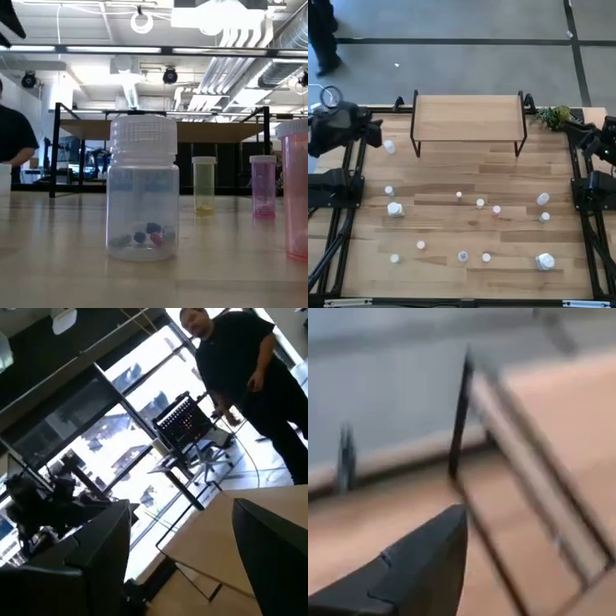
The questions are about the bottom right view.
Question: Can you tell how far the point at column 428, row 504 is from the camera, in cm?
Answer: 43.9

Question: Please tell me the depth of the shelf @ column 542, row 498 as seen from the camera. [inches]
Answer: 11.4

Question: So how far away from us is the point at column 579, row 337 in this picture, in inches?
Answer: 81.5

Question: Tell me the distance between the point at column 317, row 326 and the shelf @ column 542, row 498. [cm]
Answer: 187.5

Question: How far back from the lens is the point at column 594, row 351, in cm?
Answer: 201.8

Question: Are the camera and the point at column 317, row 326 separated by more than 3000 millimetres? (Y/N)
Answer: N

